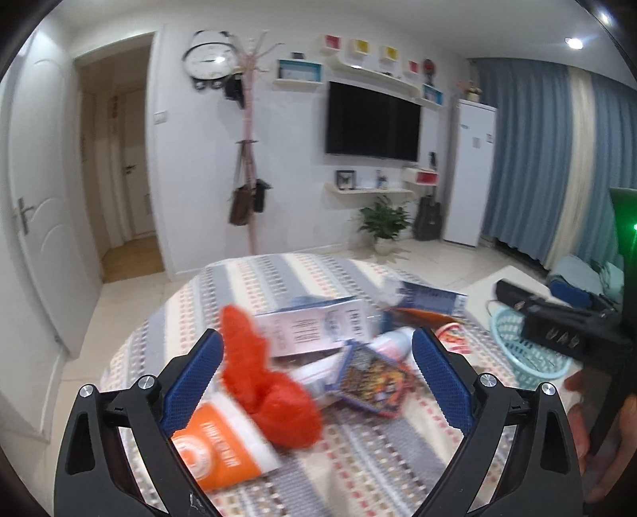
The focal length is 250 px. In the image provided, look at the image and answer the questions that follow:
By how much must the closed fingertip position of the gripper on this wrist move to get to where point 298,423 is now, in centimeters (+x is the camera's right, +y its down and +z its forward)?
(-1.6, 9.5, 3.6)

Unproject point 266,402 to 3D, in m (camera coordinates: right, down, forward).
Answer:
(-0.042, 0.112, 0.171)

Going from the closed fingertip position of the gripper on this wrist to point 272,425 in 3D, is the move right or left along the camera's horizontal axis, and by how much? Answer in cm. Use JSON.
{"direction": "left", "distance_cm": 3.8}

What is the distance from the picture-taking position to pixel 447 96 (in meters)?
2.00

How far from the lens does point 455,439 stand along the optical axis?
182 millimetres

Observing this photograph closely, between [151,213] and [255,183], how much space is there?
6.295 feet

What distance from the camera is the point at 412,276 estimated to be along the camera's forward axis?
0.47 metres

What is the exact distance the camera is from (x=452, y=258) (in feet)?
7.14

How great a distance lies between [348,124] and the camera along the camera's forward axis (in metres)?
1.69

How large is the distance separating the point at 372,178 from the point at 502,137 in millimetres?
1730

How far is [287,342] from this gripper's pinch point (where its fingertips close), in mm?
150

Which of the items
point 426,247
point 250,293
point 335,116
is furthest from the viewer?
point 426,247

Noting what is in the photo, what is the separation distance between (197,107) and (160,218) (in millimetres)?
803

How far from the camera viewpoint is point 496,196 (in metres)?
2.20

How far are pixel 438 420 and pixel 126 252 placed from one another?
2930 mm

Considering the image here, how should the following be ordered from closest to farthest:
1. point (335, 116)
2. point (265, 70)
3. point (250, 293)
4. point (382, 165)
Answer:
point (250, 293)
point (265, 70)
point (335, 116)
point (382, 165)

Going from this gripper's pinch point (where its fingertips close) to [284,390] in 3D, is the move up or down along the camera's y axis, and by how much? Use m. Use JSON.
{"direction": "down", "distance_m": 0.069}

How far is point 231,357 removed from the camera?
180 millimetres

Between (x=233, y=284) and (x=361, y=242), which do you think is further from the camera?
(x=361, y=242)

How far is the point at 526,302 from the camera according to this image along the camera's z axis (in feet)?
0.37

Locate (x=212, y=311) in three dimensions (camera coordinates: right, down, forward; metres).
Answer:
(-0.168, 0.076, 0.359)

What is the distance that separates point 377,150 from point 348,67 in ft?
2.52

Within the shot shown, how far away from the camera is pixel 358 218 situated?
7.129ft

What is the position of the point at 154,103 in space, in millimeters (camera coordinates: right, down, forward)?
(-1074, -1041, 1075)

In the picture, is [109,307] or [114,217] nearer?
[109,307]

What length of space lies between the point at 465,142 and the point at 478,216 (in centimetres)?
80.7
